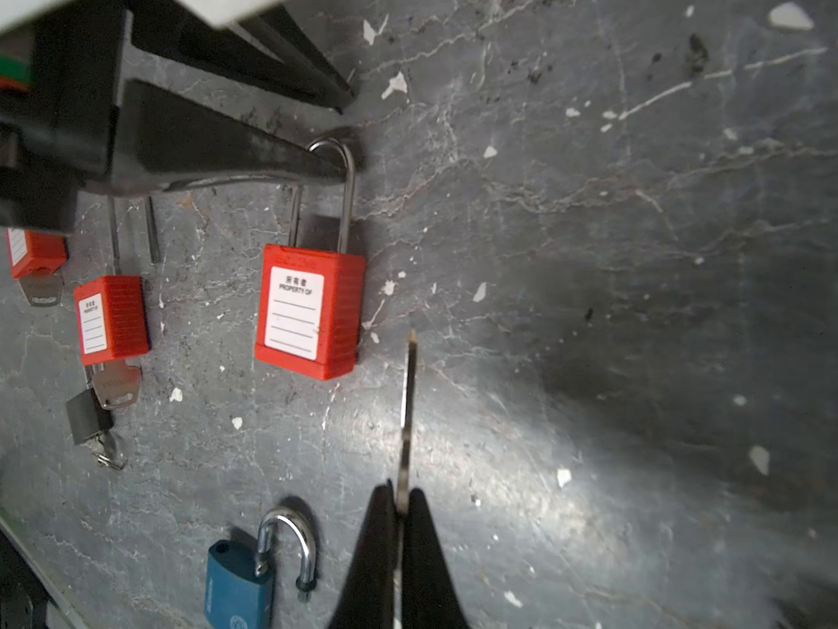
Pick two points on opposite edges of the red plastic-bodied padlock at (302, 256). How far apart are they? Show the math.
Actual size ≈ 4.2 cm
Endpoints: (263, 252), (365, 263)
Size in the image = √((365 - 263)² + (263 - 252)²) = 103 px
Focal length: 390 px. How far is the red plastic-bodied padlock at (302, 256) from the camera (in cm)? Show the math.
Depth = focal length × actual size / size in the image = 390 × 4.2 / 103 = 15.9 cm
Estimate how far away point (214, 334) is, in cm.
20.6
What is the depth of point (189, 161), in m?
0.107
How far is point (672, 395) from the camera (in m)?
0.111
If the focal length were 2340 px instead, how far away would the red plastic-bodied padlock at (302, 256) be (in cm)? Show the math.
Depth = focal length × actual size / size in the image = 2340 × 4.2 / 103 = 95.4 cm
